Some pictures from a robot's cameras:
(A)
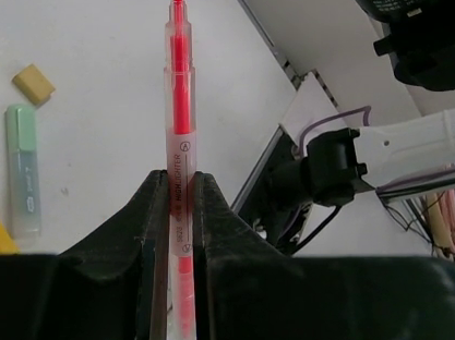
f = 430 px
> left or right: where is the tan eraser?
left
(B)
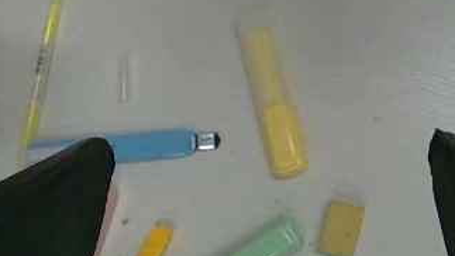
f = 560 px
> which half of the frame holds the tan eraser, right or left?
right
